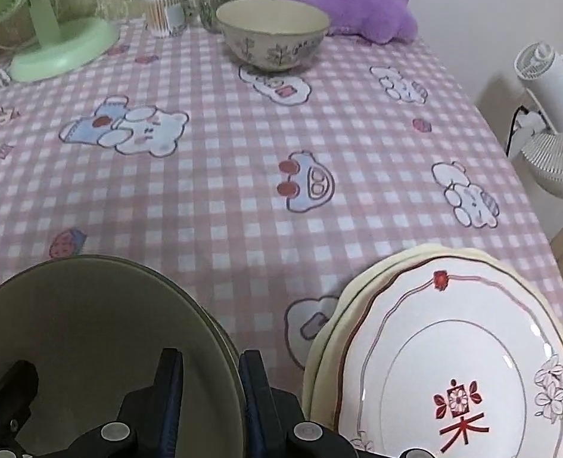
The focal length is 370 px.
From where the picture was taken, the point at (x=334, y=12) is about 0.446 m away.
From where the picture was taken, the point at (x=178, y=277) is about 0.241 m away.
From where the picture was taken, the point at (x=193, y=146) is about 0.316 m away.
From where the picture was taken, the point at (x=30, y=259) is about 0.235 m away.
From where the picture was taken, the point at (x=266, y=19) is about 0.395 m away.
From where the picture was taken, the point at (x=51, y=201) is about 0.269 m away.
